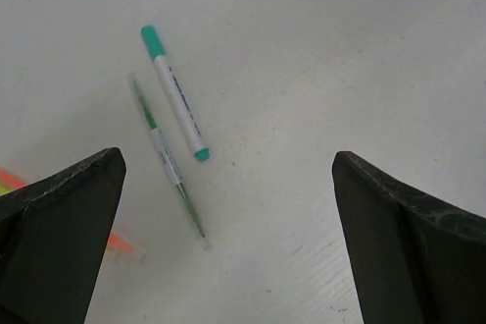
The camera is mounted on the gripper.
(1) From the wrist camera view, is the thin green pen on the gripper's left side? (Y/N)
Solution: Y.
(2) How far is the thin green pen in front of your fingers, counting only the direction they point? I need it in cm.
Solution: 9.3 cm.
